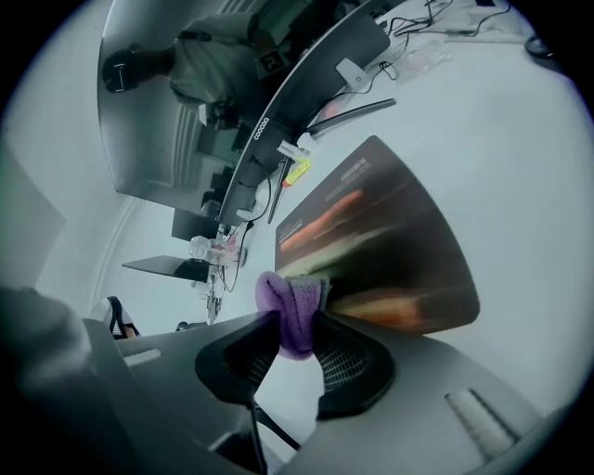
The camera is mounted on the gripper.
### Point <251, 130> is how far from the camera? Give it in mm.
Depth: 200 mm.

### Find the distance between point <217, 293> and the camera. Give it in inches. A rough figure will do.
The depth is 34 in.

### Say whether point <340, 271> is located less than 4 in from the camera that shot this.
nope

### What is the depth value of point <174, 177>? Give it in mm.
Estimated at 248 mm.

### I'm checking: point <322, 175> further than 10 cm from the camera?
yep

